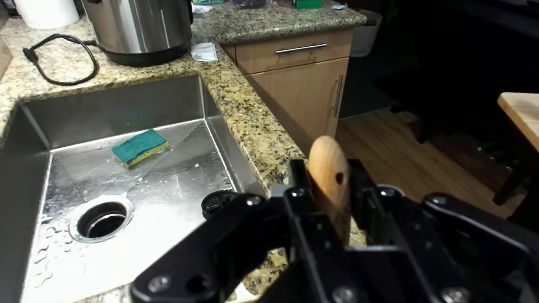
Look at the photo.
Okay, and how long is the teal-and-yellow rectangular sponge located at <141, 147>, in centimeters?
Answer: 11 cm
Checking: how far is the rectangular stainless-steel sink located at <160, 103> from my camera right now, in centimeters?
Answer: 79 cm
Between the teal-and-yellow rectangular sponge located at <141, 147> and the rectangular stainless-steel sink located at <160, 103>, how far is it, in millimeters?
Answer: 124 mm
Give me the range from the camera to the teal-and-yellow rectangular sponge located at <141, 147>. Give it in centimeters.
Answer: 74 cm
